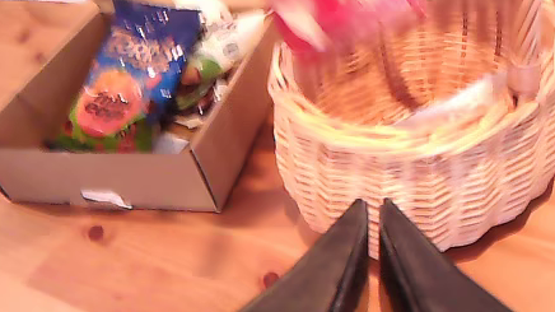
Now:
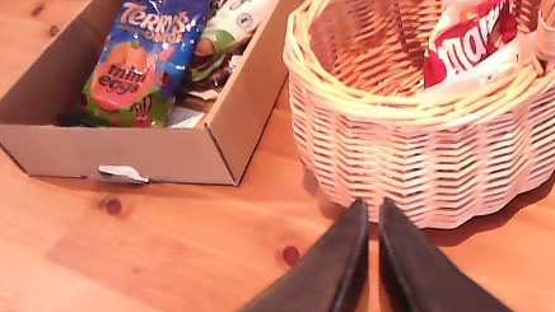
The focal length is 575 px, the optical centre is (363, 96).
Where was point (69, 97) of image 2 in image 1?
[54, 123]
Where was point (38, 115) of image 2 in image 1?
[23, 140]
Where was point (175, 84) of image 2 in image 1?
[160, 112]
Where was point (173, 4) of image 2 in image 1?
[161, 34]
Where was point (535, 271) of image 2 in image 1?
[508, 298]
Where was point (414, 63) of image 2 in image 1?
[398, 96]
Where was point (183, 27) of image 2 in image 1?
[171, 56]
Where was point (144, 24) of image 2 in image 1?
[132, 53]
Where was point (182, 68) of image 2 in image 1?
[168, 96]
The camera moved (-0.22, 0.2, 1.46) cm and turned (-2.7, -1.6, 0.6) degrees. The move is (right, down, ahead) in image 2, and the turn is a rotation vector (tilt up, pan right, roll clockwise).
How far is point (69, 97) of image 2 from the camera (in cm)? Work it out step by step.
In image 1: (54, 123)
Lens distortion: small
With the camera's turn undone = (54, 123) rotated by (2.7, 1.6, -0.6) degrees = (75, 99)
Disparity in x = 75 - 69 = 6 px, too small to triangulate
Estimated depth ≈ 52.1 cm
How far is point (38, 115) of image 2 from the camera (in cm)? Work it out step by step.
In image 1: (23, 140)
Lens distortion: small
With the camera's turn undone = (23, 140) rotated by (2.7, 1.6, -0.6) degrees = (45, 116)
Disparity in x = 45 - 38 = 7 px, too small to triangulate
Estimated depth ≈ 48.8 cm
